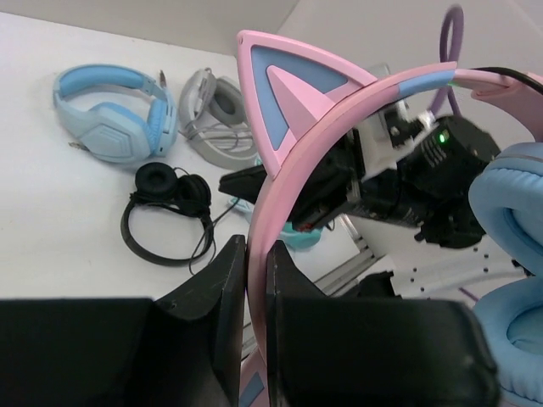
- distance camera to the pink cat-ear headband at x=339, y=110: 4.3 in
- distance camera to the point at x=130, y=131: 19.9 in
- distance camera to the point at x=237, y=147: 30.9 in
- distance camera to the point at x=166, y=68: 31.1 in
- distance camera to the point at x=142, y=75: 25.3 in
- distance camera to the point at x=327, y=74: 4.3 in
- sensor-to-point at x=51, y=68 distance: 23.4 in
